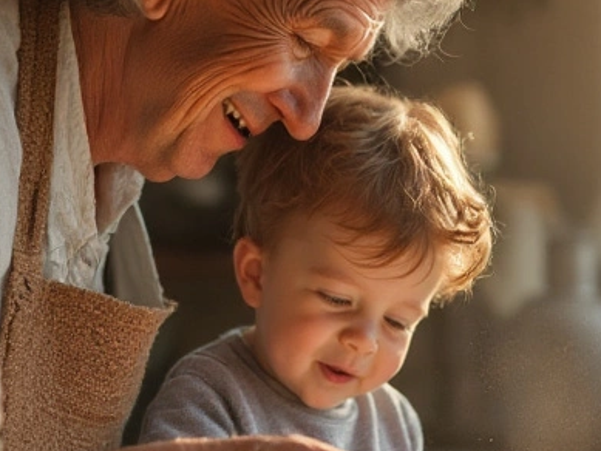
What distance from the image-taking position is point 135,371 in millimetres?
1762

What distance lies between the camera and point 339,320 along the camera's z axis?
179 centimetres

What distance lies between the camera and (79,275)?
1.73m

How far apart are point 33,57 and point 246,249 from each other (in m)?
0.36

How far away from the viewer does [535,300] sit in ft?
9.96

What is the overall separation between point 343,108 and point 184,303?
5.98 feet

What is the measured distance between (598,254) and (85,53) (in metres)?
1.69

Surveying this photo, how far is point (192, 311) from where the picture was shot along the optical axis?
11.9ft

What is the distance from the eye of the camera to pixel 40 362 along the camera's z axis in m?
1.65

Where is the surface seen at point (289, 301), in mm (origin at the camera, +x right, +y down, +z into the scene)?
(-10, 73, 1814)

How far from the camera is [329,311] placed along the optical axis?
5.88ft

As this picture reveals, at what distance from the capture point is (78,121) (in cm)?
165

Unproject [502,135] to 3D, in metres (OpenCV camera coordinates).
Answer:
(0.38, -0.17, 3.53)

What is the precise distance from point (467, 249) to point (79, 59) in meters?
0.41

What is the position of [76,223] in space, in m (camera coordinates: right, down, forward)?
(-0.19, 0.00, 1.68)

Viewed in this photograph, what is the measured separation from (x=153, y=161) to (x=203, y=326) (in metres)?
1.88

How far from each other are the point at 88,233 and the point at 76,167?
8 cm

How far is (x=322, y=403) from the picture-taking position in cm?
184
